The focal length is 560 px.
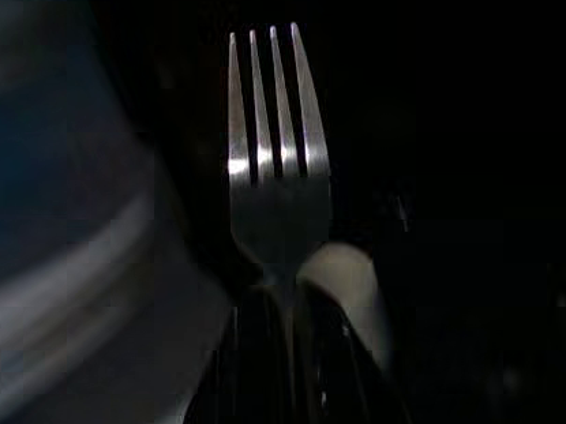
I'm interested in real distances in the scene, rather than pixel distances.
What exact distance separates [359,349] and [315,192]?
0.039 m

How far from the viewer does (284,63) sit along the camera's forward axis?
5.11 inches

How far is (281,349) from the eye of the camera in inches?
3.37

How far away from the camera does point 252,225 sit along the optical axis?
0.114 m

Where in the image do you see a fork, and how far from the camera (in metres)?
[265, 143], 0.123 metres

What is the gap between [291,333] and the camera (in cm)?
9.2

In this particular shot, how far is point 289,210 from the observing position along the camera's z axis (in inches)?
4.55

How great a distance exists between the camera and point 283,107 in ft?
0.412

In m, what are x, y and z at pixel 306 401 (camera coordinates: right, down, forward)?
(0.003, 0.026, 0.078)

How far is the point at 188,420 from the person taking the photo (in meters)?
0.079

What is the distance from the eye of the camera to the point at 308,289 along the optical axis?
10.0cm

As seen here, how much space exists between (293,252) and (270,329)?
2.5 cm

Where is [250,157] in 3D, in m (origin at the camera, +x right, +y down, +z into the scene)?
(-0.007, -0.012, 0.122)

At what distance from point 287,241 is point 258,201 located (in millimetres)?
11
